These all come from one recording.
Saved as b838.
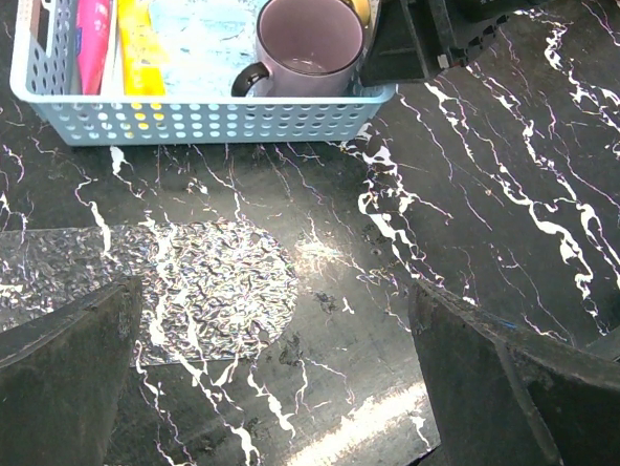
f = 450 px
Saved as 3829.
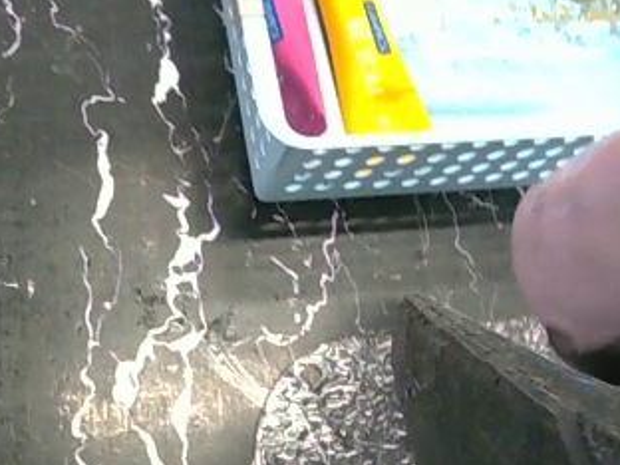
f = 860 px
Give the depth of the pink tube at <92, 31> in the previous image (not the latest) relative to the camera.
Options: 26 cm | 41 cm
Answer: 41 cm
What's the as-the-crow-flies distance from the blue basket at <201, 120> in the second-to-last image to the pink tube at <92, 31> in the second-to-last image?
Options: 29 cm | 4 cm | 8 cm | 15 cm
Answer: 15 cm
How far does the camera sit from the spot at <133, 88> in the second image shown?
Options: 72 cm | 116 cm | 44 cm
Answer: 44 cm
